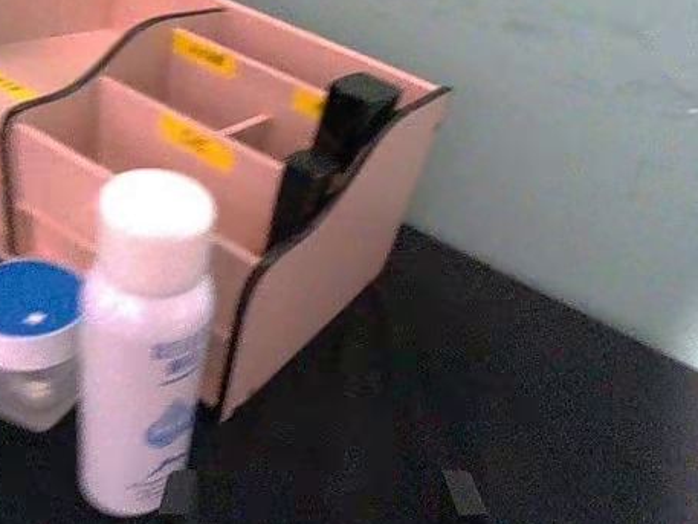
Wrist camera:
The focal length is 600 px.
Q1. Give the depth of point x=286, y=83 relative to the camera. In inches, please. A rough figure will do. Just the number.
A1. 14

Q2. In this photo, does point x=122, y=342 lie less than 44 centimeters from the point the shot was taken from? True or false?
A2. True

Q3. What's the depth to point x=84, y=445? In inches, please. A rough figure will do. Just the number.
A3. 9

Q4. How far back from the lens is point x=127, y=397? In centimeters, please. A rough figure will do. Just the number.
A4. 20

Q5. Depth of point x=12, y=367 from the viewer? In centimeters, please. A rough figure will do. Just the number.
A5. 24

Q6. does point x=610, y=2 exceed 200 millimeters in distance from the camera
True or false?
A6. True

